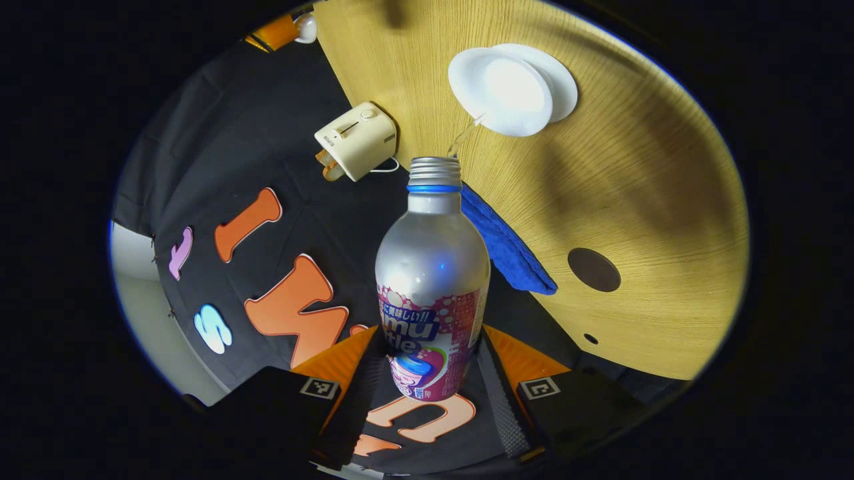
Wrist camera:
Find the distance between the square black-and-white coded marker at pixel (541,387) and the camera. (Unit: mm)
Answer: Roughly 58 mm from the viewpoint.
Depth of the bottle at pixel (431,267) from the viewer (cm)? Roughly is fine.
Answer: Looks like 9 cm.
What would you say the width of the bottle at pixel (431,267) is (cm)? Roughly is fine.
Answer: 6 cm, roughly.
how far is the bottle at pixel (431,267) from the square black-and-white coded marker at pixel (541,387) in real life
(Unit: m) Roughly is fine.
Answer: Looks like 0.08 m.
